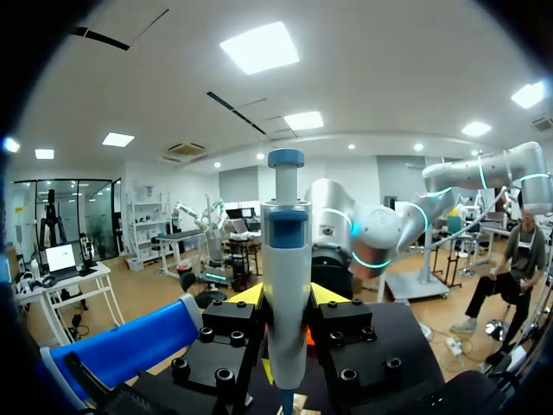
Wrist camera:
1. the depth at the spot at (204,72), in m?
1.34
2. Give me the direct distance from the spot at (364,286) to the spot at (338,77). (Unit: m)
2.75
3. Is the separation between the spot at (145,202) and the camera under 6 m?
yes
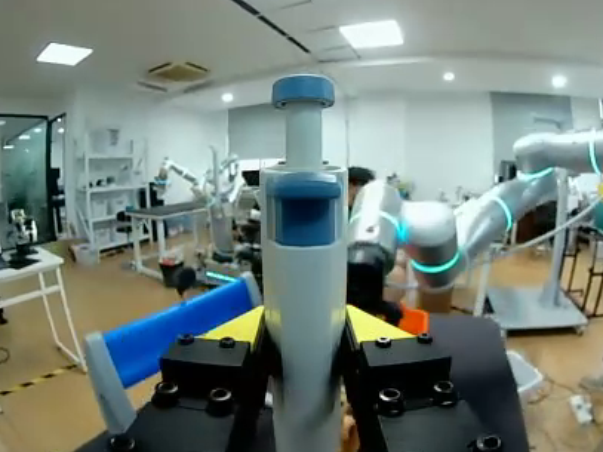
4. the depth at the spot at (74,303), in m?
2.41
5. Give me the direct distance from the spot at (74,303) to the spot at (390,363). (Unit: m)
3.29
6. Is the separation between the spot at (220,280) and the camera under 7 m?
yes
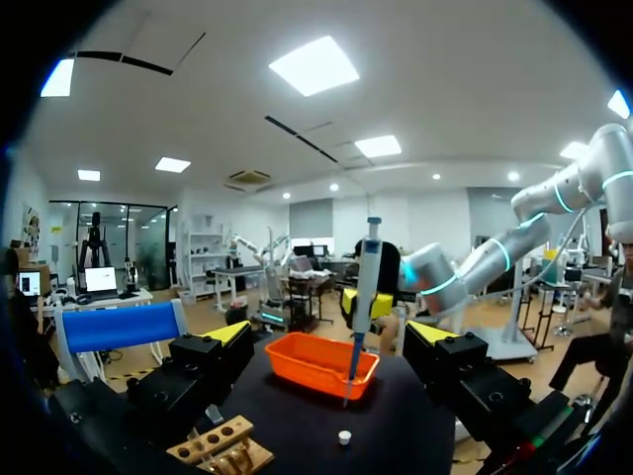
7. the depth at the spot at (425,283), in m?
0.43
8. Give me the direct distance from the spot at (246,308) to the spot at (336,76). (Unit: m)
3.10
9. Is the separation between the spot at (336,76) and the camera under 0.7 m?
no
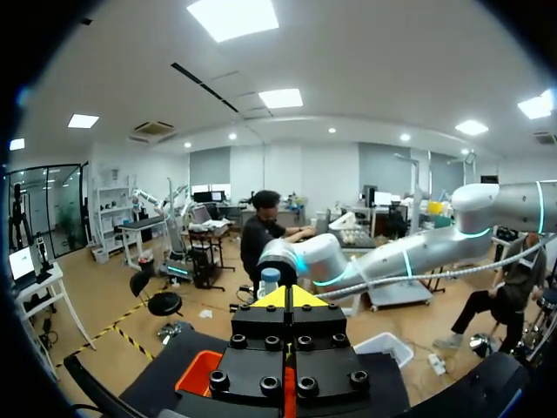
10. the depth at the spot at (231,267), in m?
2.65
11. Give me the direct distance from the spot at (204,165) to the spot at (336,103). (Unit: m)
4.51
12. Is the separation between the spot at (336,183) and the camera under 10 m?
yes
